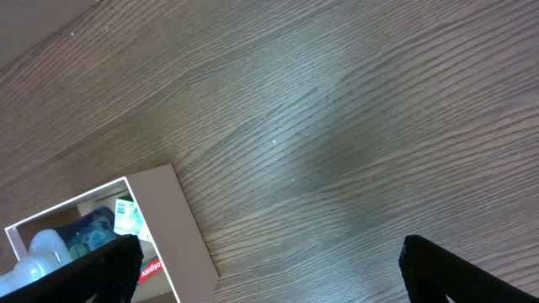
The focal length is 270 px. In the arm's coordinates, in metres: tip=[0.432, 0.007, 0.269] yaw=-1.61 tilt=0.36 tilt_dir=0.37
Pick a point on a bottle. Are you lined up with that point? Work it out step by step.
Bottle: at (61, 244)
Spot straight below the gripper: (298, 156)
Gap right in the picture ≈ -0.282 m
Gap up in the picture ≈ -0.105 m
Picture right, in the arm's axes = (cos(yaw), sin(yaw)) = (cos(-1.61), sin(-1.61)) = (-0.039, -0.999)
Picture up, in the arm's axes = (-sin(yaw), cos(yaw)) = (0.999, -0.039)
Move = gap right × picture right + gap up × picture up = -0.282 × (-0.039, -0.999) + (-0.105) × (0.999, -0.039) = (-0.094, 0.286) m
New position = tip + move = (0.432, 0.007) + (-0.094, 0.286) = (0.338, 0.293) m
Distance to move = √((-0.094)² + 0.286²) = 0.301 m
Lined up (within 0.02 m)? 0.301 ≥ 0.02, so no
